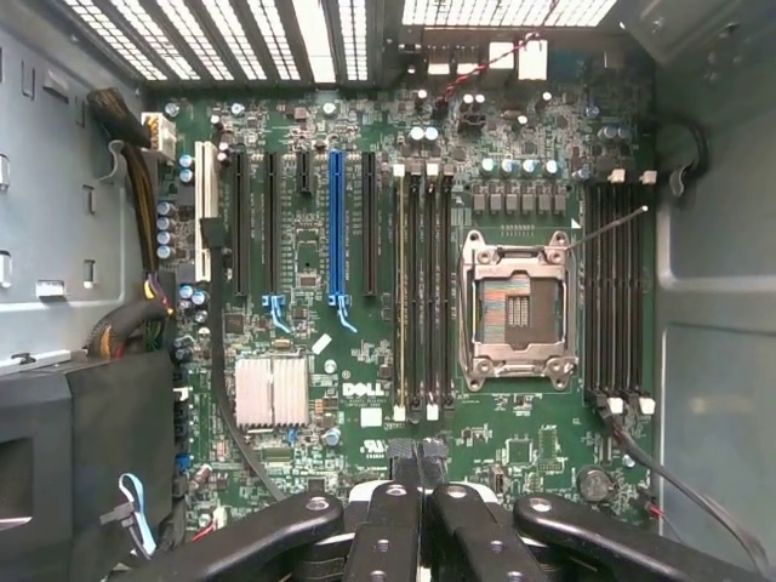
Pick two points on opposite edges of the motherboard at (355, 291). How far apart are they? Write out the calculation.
True span ≈ 30.3 cm
Opposite edges: (180, 294), (652, 288)
Apparent span = √((652 - 180)² + (294 - 288)²) = 472 px
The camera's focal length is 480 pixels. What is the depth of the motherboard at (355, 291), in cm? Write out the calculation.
Distance = focal length · true span / apparent span = 480 · 30.3 / 472 = 30.8 cm
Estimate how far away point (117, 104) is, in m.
0.237
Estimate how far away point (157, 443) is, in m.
0.260
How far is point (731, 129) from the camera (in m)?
0.250
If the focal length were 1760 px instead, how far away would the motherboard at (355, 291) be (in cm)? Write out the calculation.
Distance = focal length · true span / apparent span = 1760 · 30.3 / 472 = 113.0 cm
